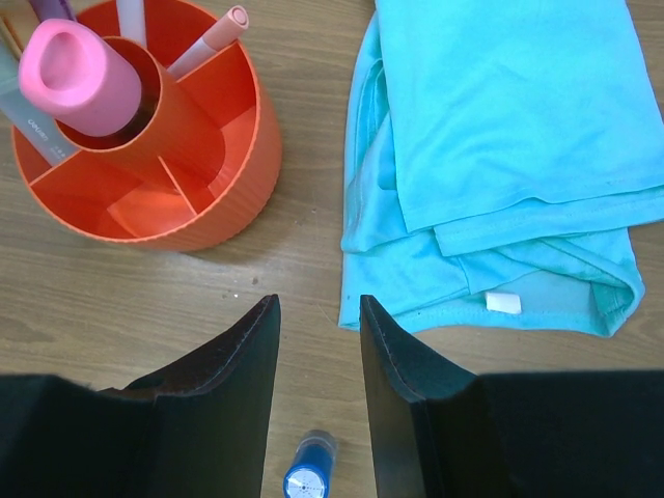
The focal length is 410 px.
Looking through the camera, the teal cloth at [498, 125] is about 29.3 cm away.
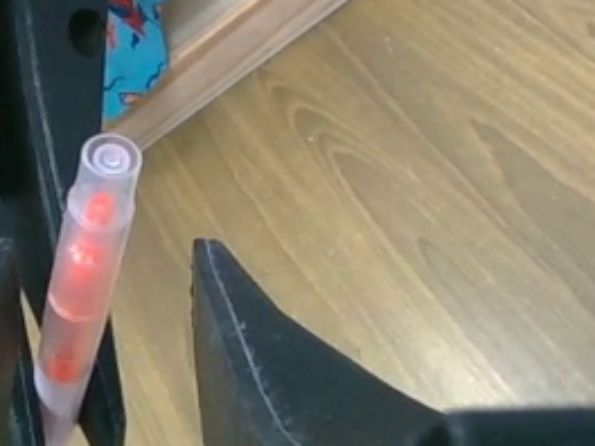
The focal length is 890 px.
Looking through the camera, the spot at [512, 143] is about 55.7 cm away.
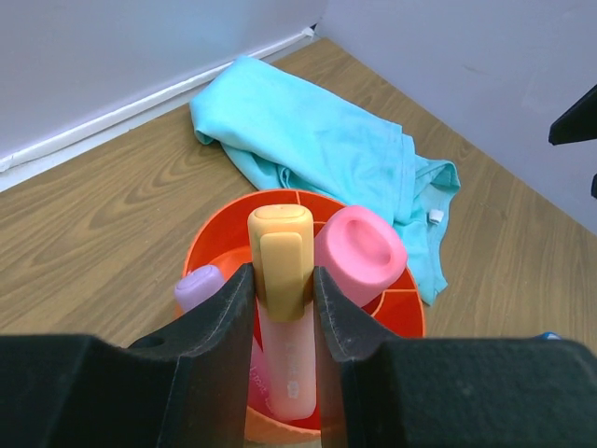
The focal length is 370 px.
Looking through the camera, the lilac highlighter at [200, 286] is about 16.0 cm away.
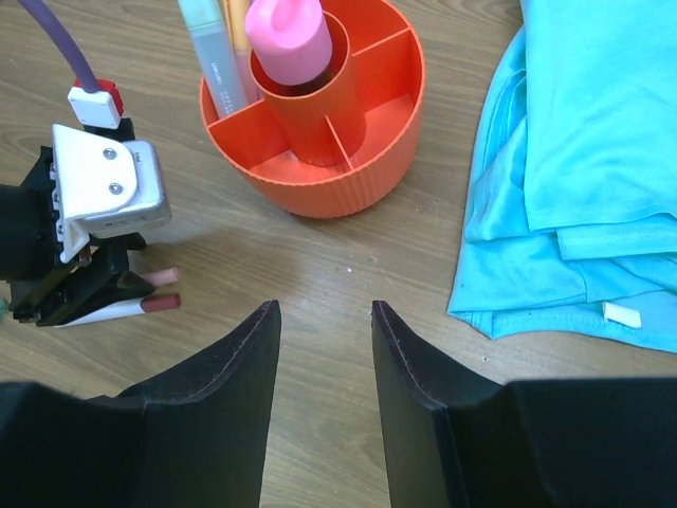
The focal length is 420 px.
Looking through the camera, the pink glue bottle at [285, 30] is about 20.7 cm away.
